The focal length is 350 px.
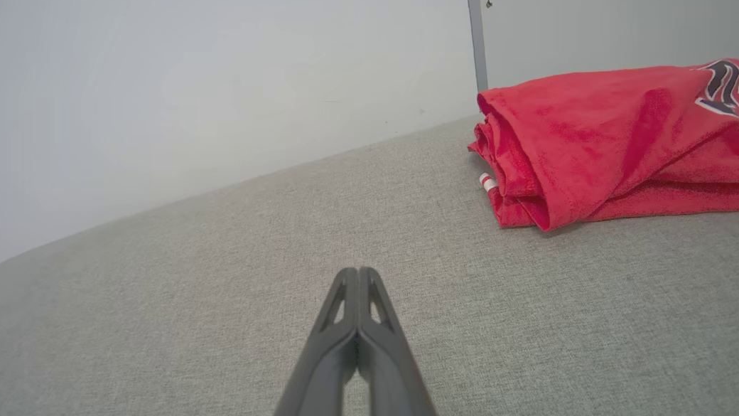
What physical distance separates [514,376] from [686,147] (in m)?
0.19

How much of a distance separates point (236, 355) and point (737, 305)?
0.28m

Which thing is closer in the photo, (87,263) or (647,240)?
(647,240)

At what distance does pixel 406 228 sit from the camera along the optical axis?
271mm

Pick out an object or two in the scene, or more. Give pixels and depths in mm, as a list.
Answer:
- garment [610, 132]: 240 mm
- dark graphic [734, 92]: 246 mm

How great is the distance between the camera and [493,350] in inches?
7.12

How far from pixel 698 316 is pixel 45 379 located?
43.3 cm

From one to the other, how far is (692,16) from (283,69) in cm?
72.4

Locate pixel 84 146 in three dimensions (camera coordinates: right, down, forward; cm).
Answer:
(-51.3, -11.2, 59.4)

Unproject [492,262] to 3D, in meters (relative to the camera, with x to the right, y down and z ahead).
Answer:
(0.078, 0.035, 0.225)

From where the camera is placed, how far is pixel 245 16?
0.54 metres

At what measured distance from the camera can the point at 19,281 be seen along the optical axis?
1.432 ft

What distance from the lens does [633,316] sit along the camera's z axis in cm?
17.9

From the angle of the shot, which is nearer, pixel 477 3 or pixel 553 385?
pixel 553 385

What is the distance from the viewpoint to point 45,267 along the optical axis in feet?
1.45

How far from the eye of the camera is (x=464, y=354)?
18.3 cm

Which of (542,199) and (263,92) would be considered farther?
(263,92)

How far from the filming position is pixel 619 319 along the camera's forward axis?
0.18m
